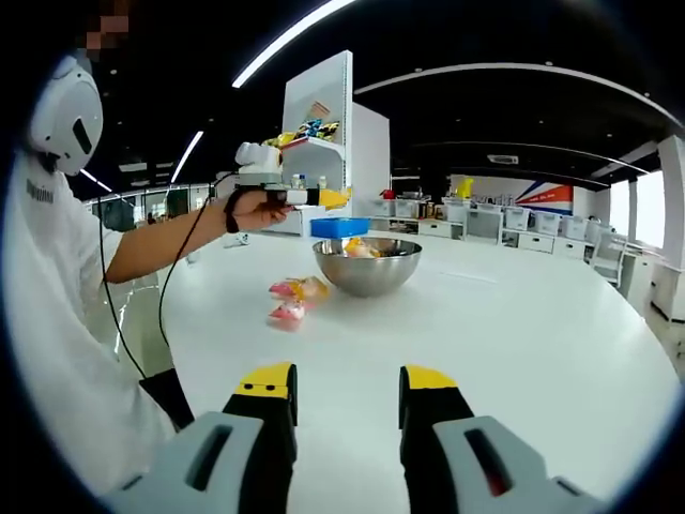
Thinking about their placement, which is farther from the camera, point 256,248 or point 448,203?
point 448,203

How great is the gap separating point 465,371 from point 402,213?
8.894ft

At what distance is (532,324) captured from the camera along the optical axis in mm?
262

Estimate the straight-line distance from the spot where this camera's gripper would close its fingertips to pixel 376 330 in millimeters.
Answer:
175

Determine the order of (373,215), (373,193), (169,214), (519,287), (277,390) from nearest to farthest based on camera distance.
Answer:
(277,390) → (519,287) → (373,215) → (373,193) → (169,214)

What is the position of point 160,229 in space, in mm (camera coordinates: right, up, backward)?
(-343, 51, -290)

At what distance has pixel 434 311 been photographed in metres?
0.347

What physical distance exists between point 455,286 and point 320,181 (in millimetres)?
1088

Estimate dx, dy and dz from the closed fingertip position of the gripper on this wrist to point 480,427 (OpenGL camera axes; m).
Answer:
(0.029, 0.001, 0.080)

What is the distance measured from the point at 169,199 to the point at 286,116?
19.889 ft

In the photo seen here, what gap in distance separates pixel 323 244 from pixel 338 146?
101.5 cm

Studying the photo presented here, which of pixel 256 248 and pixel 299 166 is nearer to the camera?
pixel 256 248

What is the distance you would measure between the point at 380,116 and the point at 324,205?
150.59 inches

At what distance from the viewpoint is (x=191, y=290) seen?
1.329 ft

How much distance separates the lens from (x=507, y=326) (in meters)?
0.275

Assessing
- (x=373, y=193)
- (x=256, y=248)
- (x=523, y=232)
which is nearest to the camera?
(x=256, y=248)

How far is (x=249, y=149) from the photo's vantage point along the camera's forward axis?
0.302 meters

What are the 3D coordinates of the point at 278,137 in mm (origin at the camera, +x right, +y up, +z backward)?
(-493, 802, -1292)

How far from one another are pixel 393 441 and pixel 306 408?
0.080 m

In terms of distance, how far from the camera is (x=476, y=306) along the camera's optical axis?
1.148 feet

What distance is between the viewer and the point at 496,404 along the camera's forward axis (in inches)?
5.66

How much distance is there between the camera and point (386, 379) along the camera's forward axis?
0.658ft

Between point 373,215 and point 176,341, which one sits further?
point 373,215

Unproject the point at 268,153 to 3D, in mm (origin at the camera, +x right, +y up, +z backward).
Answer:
(-136, 168, -318)

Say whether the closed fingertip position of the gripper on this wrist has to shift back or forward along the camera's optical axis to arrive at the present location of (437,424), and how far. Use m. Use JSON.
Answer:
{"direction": "back", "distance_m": 0.073}

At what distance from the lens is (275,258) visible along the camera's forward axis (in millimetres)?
702

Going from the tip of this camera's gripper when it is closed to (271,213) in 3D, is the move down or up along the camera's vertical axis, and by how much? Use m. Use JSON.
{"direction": "up", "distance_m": 0.136}
